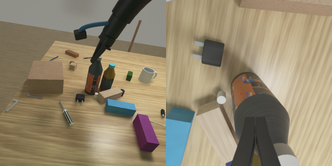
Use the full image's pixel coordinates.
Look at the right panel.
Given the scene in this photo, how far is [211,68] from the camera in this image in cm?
27.9

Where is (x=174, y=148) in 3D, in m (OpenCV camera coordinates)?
(-0.135, 0.118, 0.271)

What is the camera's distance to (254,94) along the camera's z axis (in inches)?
7.14

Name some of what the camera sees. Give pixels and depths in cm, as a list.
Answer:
- plug (210, 52): 24.8 cm
- bottle (262, 105): 15.7 cm
- block (218, 130): 27.7 cm
- cap (221, 97): 27.0 cm

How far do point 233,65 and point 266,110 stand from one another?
154 mm

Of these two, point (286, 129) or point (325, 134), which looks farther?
point (325, 134)

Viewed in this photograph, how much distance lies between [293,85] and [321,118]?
0.124 m

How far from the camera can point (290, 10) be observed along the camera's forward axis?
9.74 inches

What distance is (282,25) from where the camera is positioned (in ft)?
0.902

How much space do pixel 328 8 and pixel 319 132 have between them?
0.959 feet

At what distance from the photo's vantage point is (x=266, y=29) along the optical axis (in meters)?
0.273

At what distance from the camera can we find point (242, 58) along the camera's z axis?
11.13 inches

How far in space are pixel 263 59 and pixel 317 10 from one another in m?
0.123

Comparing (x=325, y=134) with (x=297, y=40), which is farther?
(x=325, y=134)

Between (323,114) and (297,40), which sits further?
(323,114)

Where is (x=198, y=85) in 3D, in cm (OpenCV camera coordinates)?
(-9.7, 0.4, 28.5)

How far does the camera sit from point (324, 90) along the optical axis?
334mm

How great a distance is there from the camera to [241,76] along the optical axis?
10.51 inches
